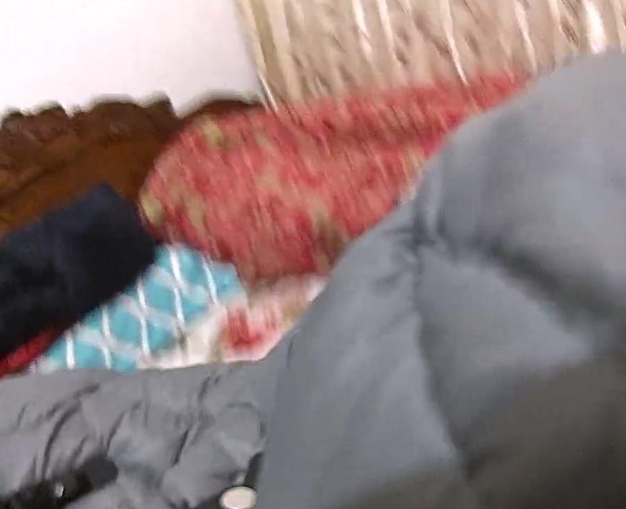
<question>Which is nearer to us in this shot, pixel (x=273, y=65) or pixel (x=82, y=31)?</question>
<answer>pixel (x=82, y=31)</answer>
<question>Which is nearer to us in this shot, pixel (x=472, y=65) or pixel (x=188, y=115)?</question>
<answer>pixel (x=472, y=65)</answer>
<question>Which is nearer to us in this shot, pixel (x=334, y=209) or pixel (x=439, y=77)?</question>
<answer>pixel (x=334, y=209)</answer>
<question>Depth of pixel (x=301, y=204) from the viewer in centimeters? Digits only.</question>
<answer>77.5</answer>
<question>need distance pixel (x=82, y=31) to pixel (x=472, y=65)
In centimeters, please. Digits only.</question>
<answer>111.1</answer>
